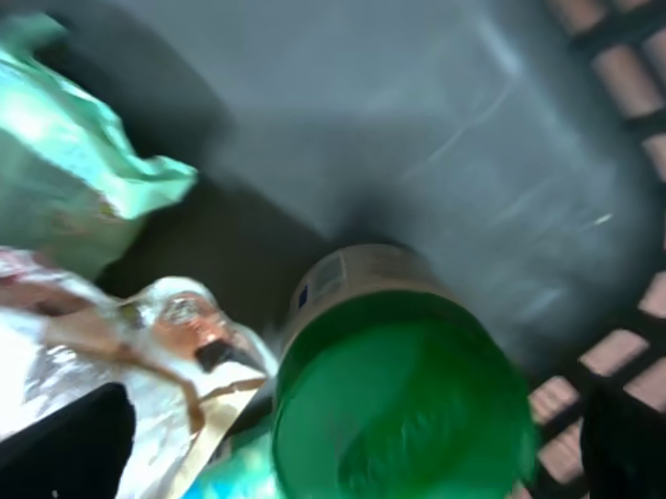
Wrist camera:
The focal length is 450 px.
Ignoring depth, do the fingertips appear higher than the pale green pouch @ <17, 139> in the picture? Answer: No.
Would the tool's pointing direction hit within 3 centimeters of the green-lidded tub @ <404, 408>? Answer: Yes.
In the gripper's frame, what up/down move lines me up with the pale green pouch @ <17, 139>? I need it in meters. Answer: 0.042 up
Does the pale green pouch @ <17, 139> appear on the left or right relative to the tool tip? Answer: left
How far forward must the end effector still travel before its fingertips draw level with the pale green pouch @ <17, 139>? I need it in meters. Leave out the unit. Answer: 0.069
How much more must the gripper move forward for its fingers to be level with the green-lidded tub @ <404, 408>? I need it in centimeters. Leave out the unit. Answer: 0.7
